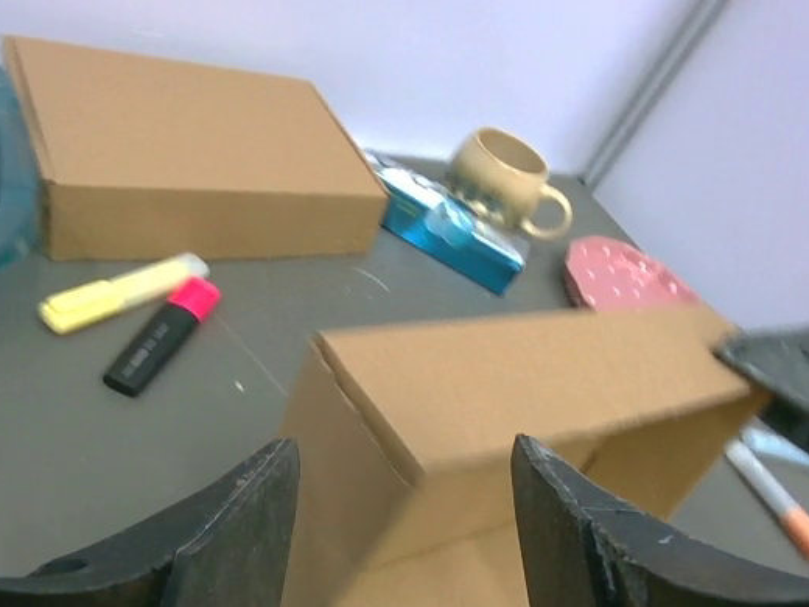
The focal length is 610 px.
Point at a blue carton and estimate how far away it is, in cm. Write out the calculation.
Location: (427, 217)
Edges: (420, 250), (452, 198)
Span in the image = sqrt((452 - 420)**2 + (250 - 198)**2) = 61 px
True span ~ 5.8 cm
Depth = focal length * true span / span in the image = 610 * 5.8 / 61 = 58.0 cm
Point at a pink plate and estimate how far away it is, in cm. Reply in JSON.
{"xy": [610, 276], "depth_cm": 69.5}
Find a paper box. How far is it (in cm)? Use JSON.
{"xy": [167, 156], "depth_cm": 43.6}
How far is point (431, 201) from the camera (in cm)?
57.9
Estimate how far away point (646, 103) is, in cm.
82.7
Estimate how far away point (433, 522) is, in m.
0.343
